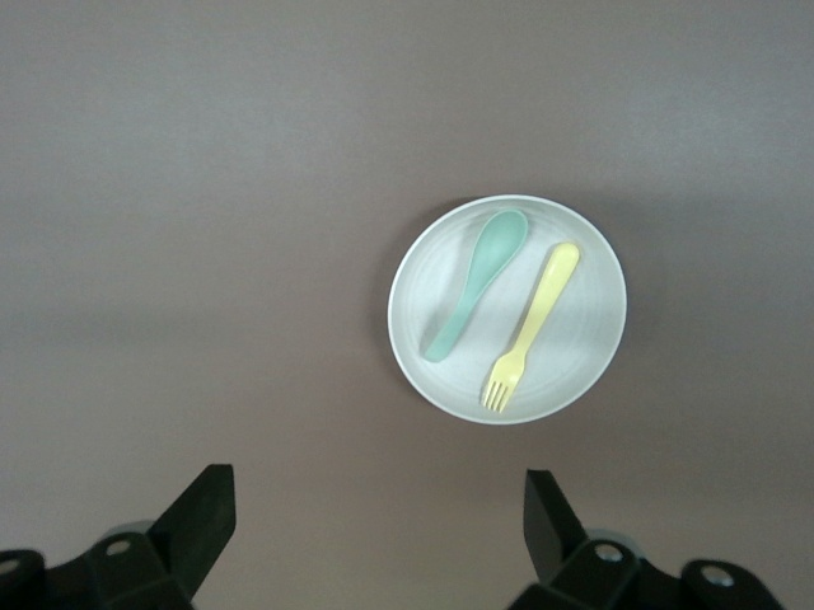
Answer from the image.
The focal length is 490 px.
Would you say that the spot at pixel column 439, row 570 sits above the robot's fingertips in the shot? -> no
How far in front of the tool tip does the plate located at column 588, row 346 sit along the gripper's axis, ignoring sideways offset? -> approx. 27.1cm
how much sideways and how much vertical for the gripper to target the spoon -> right: 6.4cm, up: 5.9cm
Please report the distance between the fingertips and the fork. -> approx. 29.1cm
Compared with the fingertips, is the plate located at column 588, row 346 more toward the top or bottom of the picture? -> top
